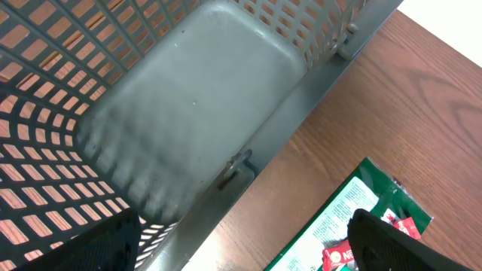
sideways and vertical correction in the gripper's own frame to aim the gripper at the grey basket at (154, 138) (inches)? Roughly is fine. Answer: left: 6 / down: 4
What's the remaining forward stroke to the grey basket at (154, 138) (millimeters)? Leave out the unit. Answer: 287
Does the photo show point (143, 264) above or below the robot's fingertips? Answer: below
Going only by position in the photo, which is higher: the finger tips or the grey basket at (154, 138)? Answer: the grey basket at (154, 138)
